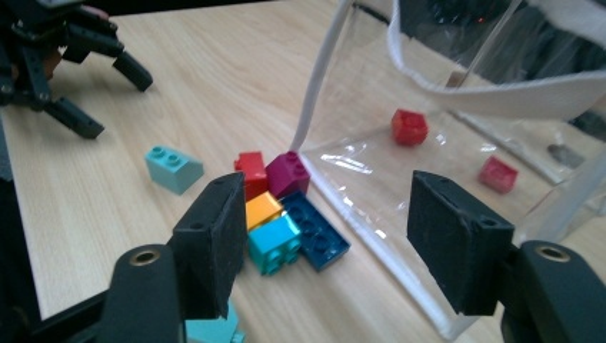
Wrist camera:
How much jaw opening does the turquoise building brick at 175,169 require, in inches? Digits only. 1.7
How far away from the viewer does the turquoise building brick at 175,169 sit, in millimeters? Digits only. 241
